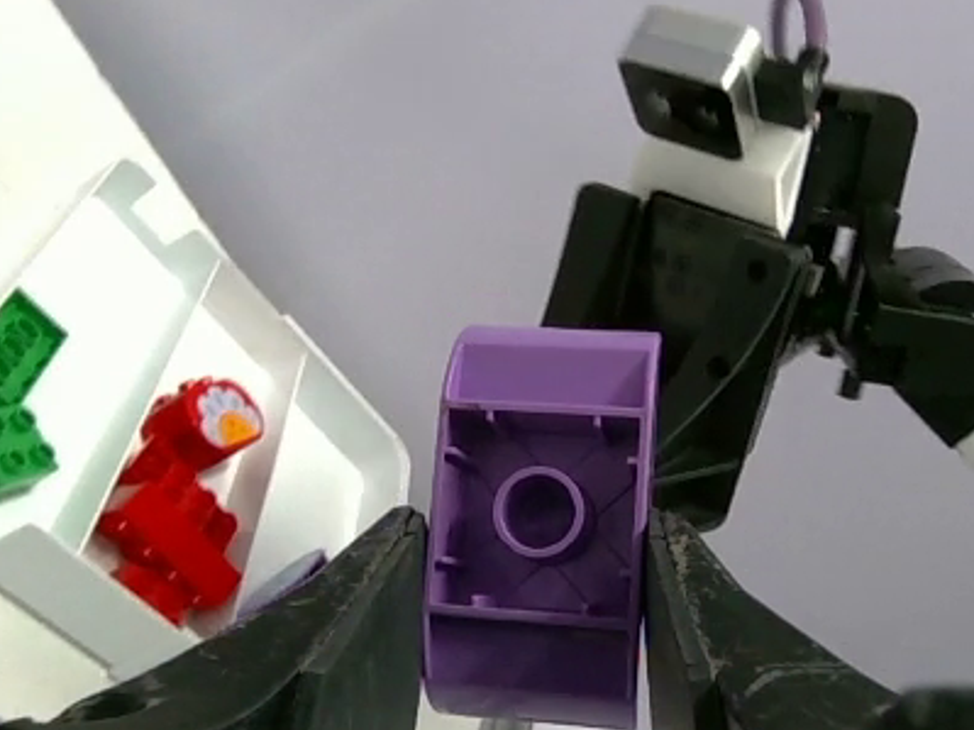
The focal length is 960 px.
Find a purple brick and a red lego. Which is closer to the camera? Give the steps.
Purple brick: at (543, 489), depth ≈ 14.4 cm
Red lego: at (201, 426), depth ≈ 48.3 cm
Compare the depths: 14.4 < 48.3
Closer: purple brick
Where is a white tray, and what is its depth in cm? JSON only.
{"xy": [157, 316], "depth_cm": 55.0}
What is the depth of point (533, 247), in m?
0.711
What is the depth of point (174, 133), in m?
0.699
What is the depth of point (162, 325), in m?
0.551
